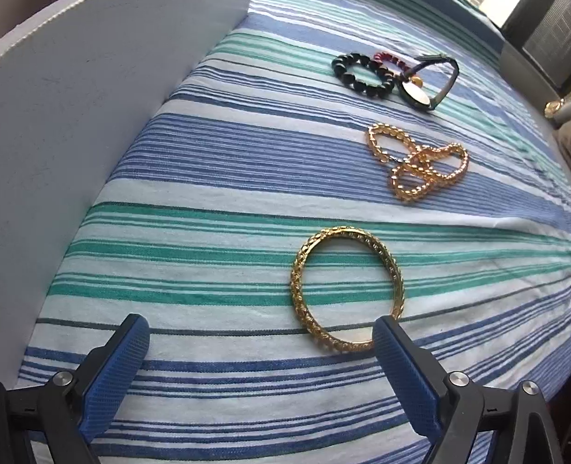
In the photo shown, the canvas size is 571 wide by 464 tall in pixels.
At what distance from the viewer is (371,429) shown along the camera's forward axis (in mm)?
116

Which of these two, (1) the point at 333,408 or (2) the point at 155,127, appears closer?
(1) the point at 333,408

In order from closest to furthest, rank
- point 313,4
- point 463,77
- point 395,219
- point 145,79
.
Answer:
point 145,79, point 395,219, point 313,4, point 463,77

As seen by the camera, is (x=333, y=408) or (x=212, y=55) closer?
(x=333, y=408)

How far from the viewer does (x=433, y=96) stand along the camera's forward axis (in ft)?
0.962

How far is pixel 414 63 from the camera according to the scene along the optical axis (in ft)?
1.078

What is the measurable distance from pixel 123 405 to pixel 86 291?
5.3 centimetres

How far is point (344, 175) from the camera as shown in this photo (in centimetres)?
18.0

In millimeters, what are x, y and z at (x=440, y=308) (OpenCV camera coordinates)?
(98, 47, 158)

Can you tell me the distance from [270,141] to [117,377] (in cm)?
15.2

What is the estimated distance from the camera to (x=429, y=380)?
0.234ft

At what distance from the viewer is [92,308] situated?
0.339ft

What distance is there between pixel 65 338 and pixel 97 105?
10.3cm

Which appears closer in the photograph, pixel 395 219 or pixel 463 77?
pixel 395 219

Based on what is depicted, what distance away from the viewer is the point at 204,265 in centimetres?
12.9

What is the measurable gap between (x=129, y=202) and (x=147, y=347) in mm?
72

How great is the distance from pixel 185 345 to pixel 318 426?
0.071 m

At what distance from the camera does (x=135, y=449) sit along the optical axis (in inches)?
3.26

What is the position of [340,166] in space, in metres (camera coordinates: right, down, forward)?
(0.036, -0.042, 0.183)

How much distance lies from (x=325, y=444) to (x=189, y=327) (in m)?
0.084

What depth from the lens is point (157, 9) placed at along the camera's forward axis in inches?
4.00

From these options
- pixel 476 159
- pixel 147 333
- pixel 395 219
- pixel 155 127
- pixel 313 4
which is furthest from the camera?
pixel 313 4

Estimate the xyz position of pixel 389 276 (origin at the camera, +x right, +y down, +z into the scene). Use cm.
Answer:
(6.0, 2.5, 15.7)
